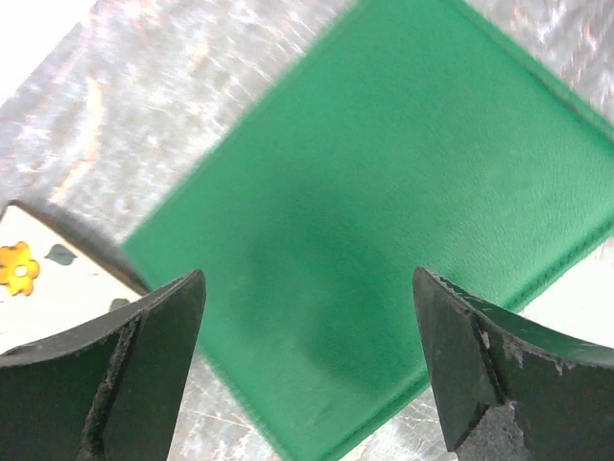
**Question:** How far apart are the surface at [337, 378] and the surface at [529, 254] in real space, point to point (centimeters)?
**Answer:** 10.9 centimeters

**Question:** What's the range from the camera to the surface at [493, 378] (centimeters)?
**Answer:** 8.5 centimeters

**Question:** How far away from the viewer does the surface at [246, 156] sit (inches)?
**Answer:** 8.0 inches

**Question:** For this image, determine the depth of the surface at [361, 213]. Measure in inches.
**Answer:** 7.4 inches

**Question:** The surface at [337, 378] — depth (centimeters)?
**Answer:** 18.8 centimeters

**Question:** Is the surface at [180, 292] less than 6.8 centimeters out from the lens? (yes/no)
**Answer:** no

